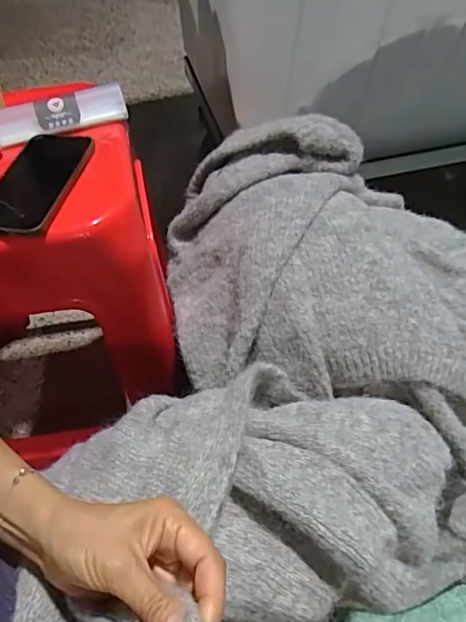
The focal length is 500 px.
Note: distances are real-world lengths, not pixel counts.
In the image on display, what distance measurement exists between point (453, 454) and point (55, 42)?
1.758 metres

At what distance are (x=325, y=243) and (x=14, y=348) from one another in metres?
0.682

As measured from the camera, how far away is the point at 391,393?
1.749 feet

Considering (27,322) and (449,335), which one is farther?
(27,322)

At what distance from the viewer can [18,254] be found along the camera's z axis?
0.472 m

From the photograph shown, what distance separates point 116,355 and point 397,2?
64.5 centimetres

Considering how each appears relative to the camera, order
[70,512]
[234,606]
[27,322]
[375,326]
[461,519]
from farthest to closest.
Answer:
[27,322] → [461,519] → [375,326] → [234,606] → [70,512]

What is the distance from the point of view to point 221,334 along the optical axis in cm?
58.2

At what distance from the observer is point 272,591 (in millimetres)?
379

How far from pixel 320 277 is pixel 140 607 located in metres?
0.378

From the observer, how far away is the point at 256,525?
405 millimetres

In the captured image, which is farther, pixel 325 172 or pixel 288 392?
pixel 325 172

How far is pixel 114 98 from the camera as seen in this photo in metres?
0.580

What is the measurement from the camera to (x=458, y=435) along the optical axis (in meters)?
0.533

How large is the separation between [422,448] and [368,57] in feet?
2.203

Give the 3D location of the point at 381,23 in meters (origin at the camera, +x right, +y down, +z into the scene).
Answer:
(0.218, -0.423, 0.833)

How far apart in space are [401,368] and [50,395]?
0.659 m

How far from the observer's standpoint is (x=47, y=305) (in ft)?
1.692

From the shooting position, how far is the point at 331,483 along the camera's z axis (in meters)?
0.417

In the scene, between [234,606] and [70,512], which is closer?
[70,512]

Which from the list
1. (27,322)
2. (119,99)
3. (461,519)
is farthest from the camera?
(27,322)

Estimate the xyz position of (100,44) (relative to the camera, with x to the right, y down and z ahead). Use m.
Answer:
(-0.429, -0.835, 1.679)

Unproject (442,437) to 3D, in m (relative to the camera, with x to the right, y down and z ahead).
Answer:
(0.219, 0.136, 0.534)
